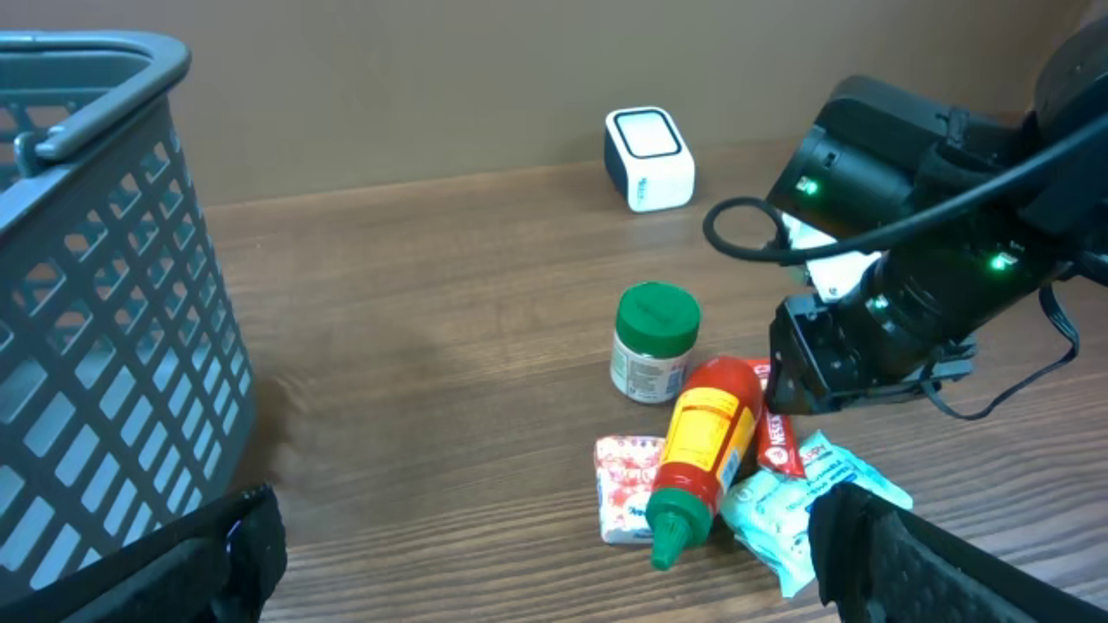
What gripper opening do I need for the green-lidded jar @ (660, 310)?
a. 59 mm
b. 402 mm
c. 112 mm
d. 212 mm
a. 59 mm
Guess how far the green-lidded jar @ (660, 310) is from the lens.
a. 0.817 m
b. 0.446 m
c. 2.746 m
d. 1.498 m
b. 0.446 m
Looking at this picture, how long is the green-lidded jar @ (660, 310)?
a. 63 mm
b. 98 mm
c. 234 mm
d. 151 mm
b. 98 mm
